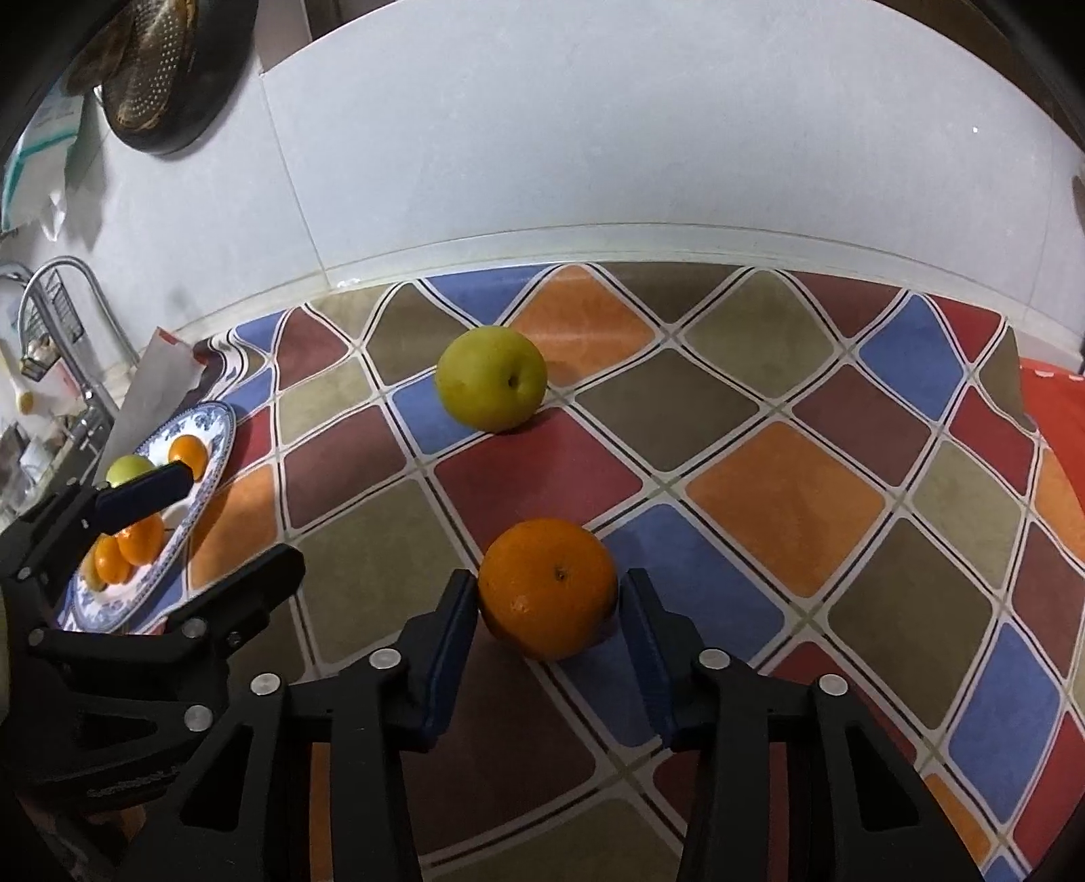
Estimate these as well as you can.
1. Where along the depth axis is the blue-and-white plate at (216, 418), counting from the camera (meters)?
Approx. 0.245 meters
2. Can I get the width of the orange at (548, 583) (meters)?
Approx. 0.038 meters
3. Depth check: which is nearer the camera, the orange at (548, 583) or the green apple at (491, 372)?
The orange
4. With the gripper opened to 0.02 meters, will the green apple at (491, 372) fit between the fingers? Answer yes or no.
No
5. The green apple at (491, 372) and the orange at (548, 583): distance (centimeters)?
Approx. 9.5 centimeters
